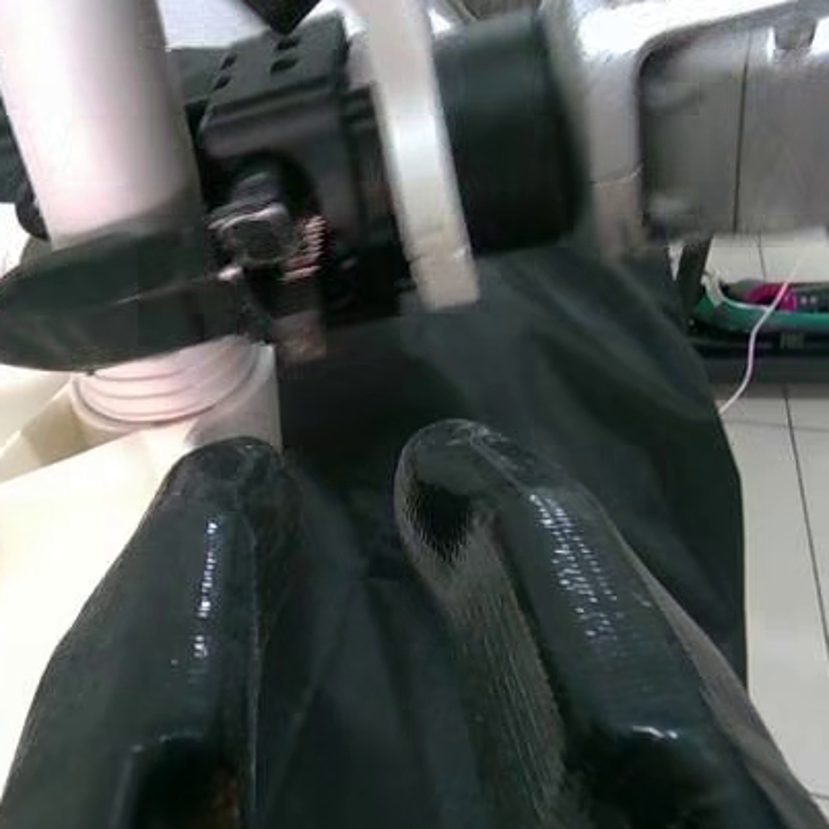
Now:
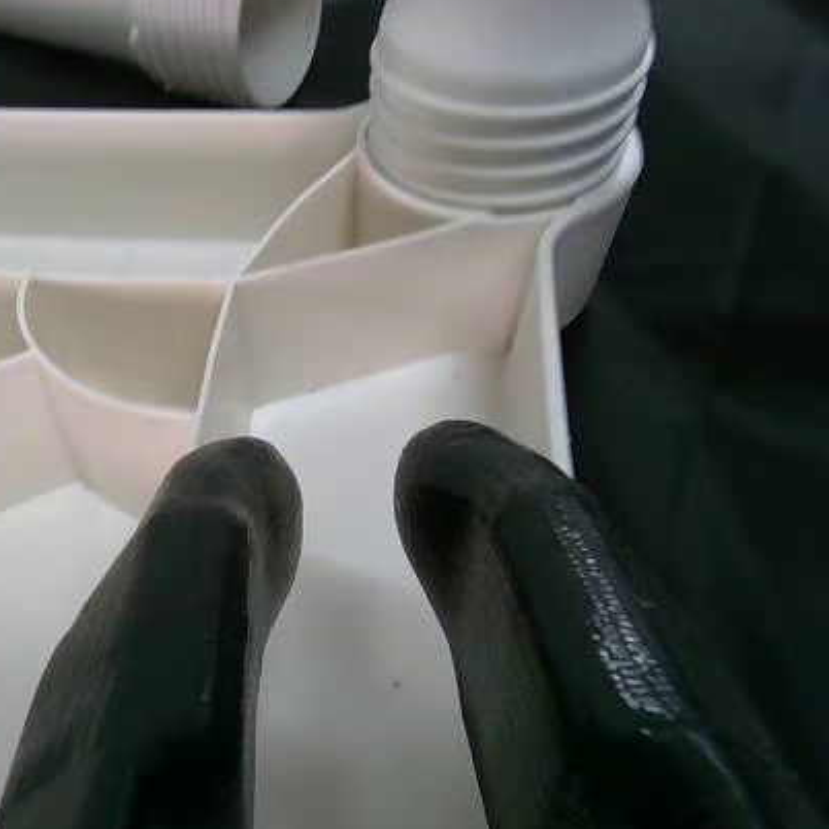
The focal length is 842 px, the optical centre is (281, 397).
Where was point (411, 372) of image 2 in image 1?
hidden
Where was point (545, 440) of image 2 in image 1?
hidden
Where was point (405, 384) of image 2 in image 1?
hidden
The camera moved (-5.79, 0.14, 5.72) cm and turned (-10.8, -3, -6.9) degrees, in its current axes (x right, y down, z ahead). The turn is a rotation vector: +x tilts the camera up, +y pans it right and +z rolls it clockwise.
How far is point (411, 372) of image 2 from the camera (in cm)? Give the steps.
Same point in image 1: hidden, so can't triangulate
Depth by eye ≈ 17.9 cm
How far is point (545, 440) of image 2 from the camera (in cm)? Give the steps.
Same point in image 1: hidden, so can't triangulate
Depth by eye ≈ 14.4 cm
